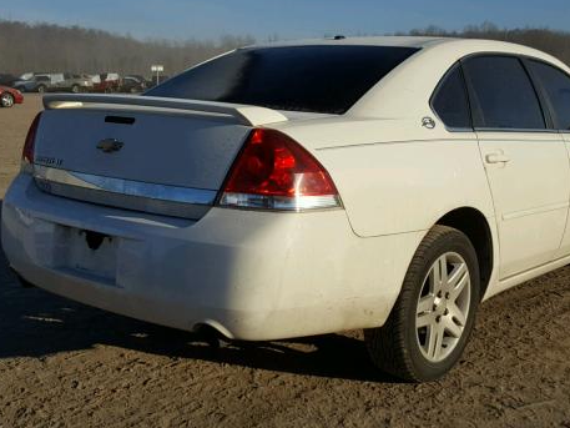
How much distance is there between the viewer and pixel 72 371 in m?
3.68

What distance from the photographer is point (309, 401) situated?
10.9 ft

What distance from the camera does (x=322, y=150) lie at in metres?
2.99

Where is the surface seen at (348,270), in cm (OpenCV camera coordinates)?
(25, 22, 301)

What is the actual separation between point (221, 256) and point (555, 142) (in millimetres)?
2353

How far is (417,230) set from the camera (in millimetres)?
3243

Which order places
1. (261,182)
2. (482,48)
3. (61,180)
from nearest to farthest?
(261,182) < (61,180) < (482,48)

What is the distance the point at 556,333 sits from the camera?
4.16 meters

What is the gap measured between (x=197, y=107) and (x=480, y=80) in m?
1.68

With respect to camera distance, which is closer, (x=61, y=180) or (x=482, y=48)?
(x=61, y=180)

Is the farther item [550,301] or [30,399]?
[550,301]

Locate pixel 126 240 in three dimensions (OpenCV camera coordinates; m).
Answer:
(-0.63, 0.10, 3.08)

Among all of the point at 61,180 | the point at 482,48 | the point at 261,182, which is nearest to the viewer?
the point at 261,182

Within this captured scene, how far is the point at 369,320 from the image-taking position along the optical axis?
3.16 meters

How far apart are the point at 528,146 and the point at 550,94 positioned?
2.41ft

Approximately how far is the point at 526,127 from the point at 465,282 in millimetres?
1118

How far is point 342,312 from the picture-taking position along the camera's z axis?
121 inches

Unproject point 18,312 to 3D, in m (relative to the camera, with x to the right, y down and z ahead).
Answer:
(-1.54, 0.57, 4.51)

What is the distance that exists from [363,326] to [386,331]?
0.62 ft

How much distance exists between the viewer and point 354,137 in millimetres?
3133

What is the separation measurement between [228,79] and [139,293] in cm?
151

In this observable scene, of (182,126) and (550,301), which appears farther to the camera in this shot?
(550,301)

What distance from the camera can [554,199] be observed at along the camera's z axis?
4.17 m
